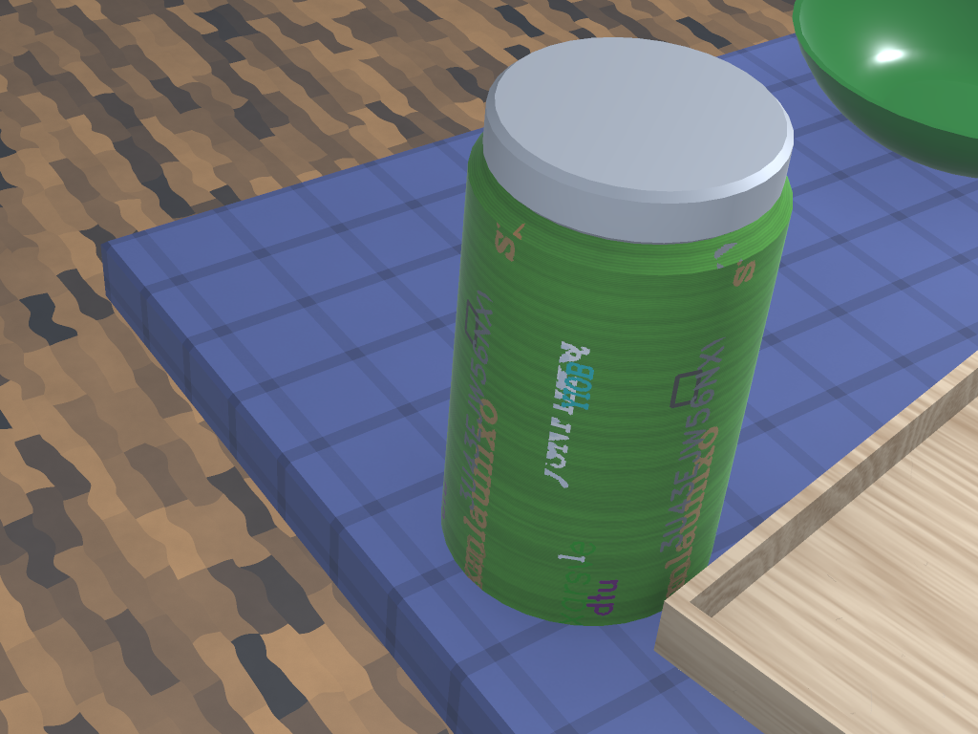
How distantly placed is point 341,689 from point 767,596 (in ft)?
2.97

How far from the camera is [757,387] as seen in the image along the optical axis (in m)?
0.55

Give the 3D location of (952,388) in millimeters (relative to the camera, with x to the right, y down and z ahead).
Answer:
(151, 7, 521)

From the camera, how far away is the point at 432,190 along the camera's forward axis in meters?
0.63

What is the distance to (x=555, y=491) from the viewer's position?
0.42m

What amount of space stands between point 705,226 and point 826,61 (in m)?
0.35

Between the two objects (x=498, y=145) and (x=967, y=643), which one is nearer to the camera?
(x=498, y=145)

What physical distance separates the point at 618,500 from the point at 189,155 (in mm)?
1576

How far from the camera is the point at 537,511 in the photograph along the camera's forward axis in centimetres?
43.0

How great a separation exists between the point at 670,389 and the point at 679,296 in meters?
0.03

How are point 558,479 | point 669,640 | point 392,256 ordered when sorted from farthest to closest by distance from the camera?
point 392,256
point 669,640
point 558,479

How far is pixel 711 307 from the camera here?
1.267 feet

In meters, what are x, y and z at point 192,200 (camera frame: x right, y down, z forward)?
(-0.342, -0.192, 1.850)

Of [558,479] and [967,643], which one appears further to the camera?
[967,643]

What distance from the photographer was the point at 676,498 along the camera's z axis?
16.89 inches

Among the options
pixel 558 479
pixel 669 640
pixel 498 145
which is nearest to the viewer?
pixel 498 145

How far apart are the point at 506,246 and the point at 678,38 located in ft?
6.28

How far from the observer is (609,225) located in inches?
14.59

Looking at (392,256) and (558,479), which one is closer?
(558,479)

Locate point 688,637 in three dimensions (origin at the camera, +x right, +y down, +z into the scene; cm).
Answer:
(5.5, 7.4, 44.0)

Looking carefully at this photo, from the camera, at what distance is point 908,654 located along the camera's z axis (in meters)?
0.46

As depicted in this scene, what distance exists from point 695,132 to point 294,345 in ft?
0.68

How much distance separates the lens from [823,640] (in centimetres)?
45.7
